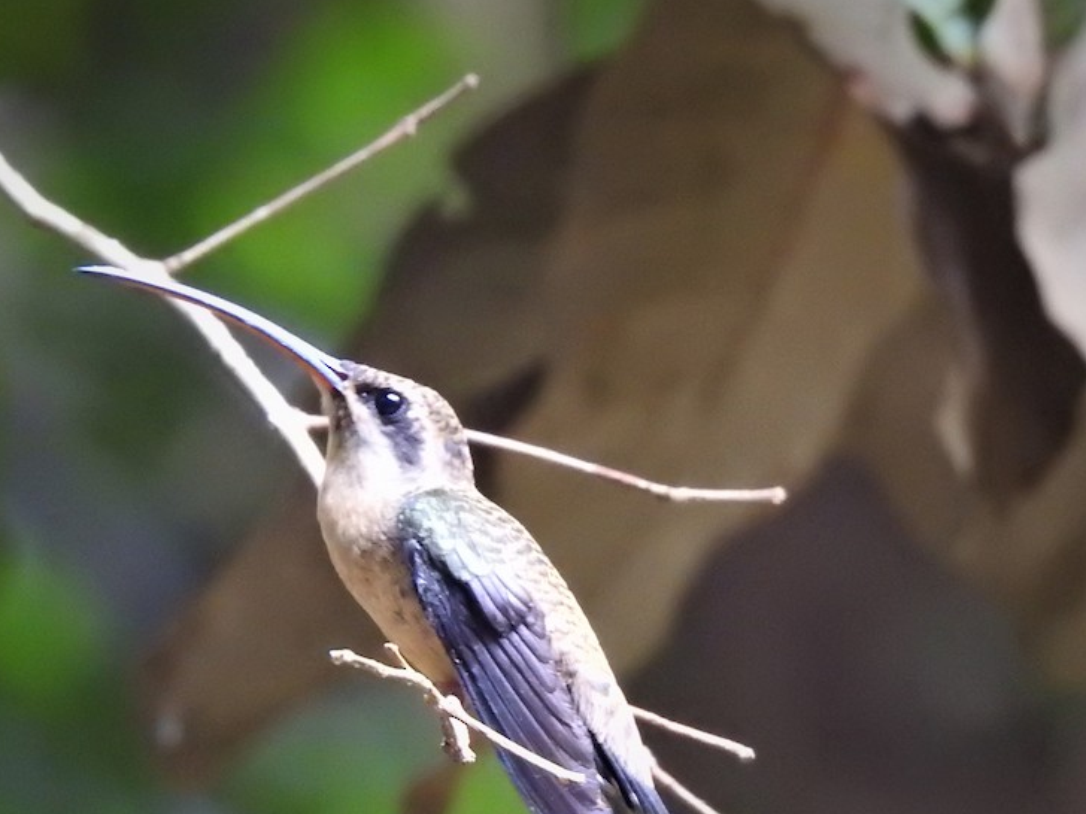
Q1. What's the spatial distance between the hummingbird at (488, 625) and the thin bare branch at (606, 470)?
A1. 2.7 centimetres

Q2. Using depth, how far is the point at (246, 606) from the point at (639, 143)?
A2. 11.6 centimetres

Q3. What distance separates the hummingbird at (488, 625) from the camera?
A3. 43.1 centimetres

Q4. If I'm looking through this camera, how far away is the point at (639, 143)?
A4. 58.3 centimetres

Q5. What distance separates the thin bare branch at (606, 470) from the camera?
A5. 42.9 centimetres

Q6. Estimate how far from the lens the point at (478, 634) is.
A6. 42.9 centimetres

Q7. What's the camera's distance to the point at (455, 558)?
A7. 43.5 centimetres

